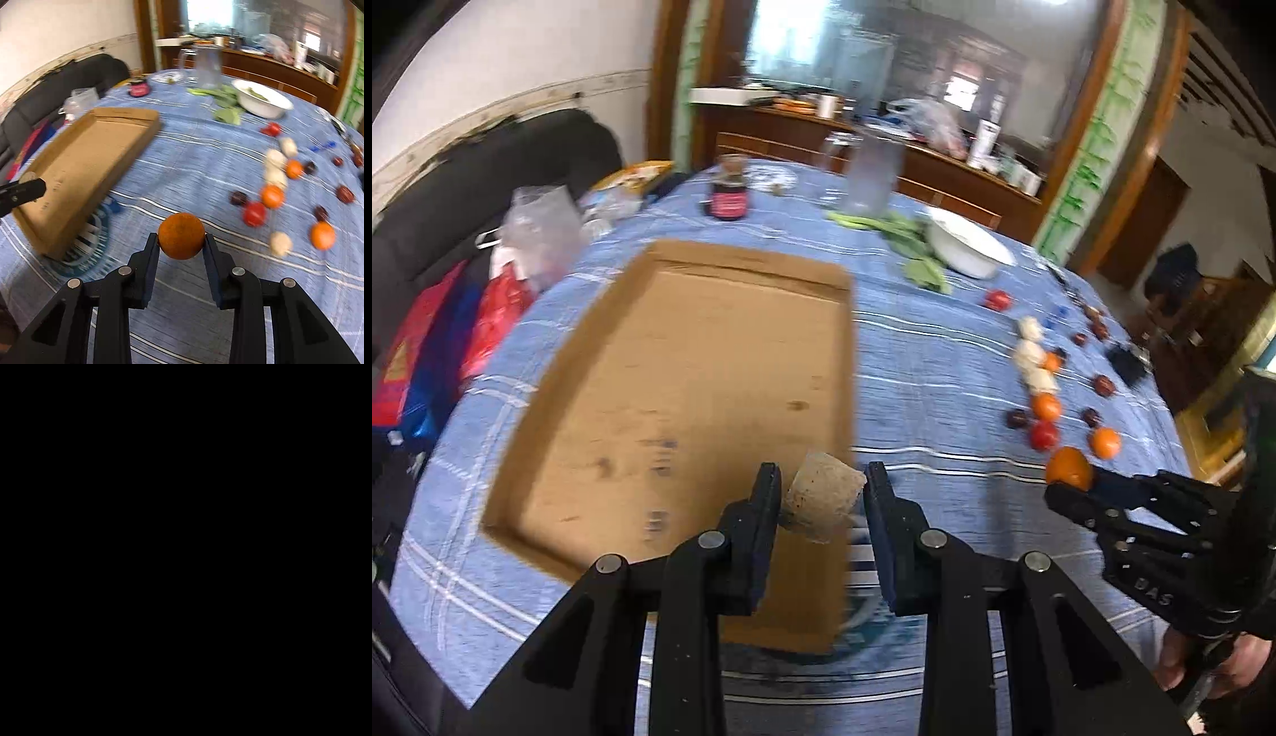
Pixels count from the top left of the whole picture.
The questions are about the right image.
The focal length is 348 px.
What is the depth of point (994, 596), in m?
0.062
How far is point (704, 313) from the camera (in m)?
0.293
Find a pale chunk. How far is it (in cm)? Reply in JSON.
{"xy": [822, 497], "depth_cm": 10.1}
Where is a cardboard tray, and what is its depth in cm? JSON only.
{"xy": [689, 396], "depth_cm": 23.5}
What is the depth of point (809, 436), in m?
0.238
